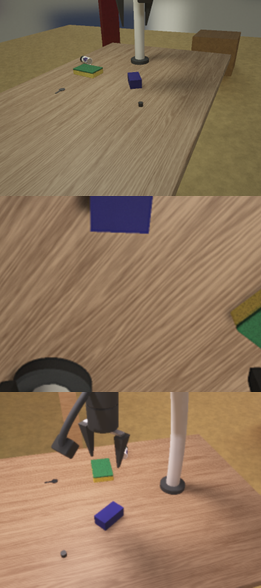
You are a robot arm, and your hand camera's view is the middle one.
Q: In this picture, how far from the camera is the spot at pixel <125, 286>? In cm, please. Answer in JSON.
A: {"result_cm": 39.0}
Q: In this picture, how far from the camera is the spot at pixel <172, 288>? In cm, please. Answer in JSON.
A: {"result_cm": 39.5}
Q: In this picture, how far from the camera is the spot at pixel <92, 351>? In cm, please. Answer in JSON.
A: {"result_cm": 44.1}
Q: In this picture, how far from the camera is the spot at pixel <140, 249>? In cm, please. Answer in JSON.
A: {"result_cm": 36.6}
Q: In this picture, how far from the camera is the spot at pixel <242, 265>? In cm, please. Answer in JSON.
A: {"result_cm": 38.3}
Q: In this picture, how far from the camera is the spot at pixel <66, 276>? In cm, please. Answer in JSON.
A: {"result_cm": 37.9}
